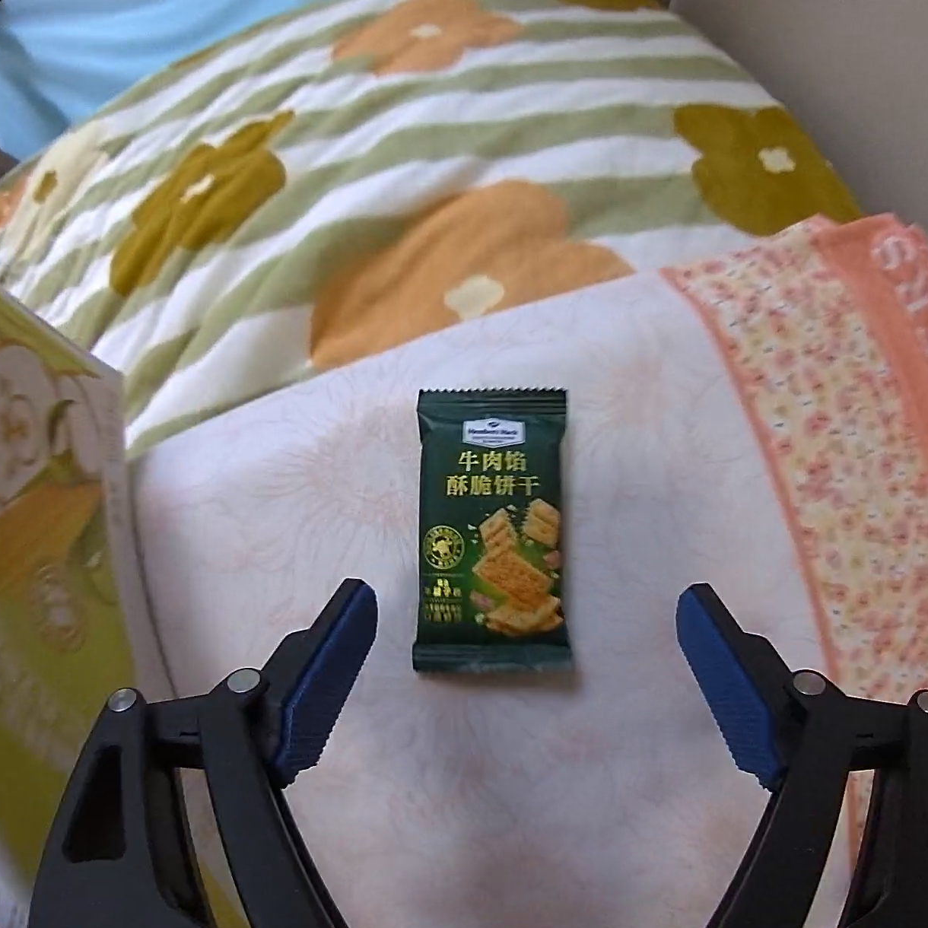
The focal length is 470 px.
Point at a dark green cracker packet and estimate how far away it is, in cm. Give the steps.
Position in the image: (492, 465)
Opposite edges: (488, 390), (492, 671)
Span in pixels = √((492 - 488)² + (671 - 390)²) = 281 px
Real span ≈ 9.4 cm
Depth = focal length × real span / span in pixels = 470 × 9.4 / 281 = 15.7 cm
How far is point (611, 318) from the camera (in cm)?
18.2
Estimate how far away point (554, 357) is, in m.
0.174
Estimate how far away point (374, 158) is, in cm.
39.2
